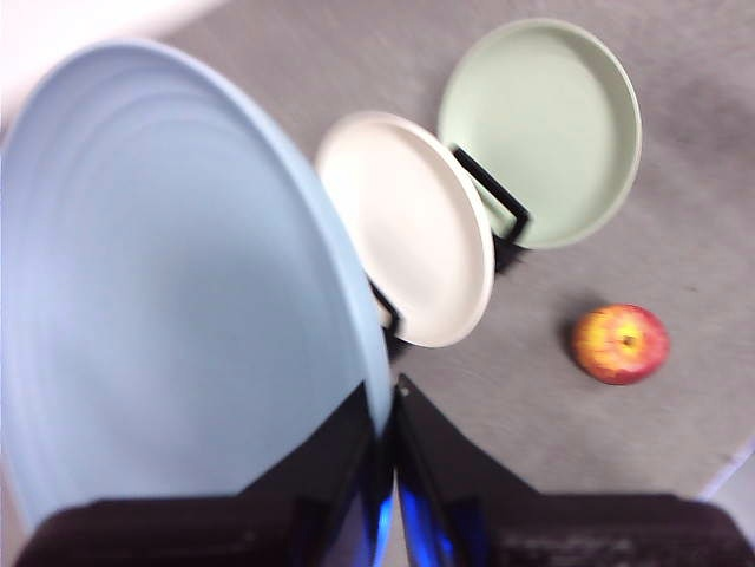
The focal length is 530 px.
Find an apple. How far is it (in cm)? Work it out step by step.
Pixel: (618, 343)
Opposite edges: (619, 304), (619, 384)
Apparent span = 384 - 304 = 80 px
Physical span ~ 7.1 cm
Depth = focal length * physical span / apparent span = 530 * 7.1 / 80 = 47.0 cm
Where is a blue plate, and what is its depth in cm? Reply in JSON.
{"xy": [178, 295], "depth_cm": 17.7}
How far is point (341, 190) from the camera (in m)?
0.50
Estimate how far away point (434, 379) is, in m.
0.51
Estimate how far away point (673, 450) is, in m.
0.48
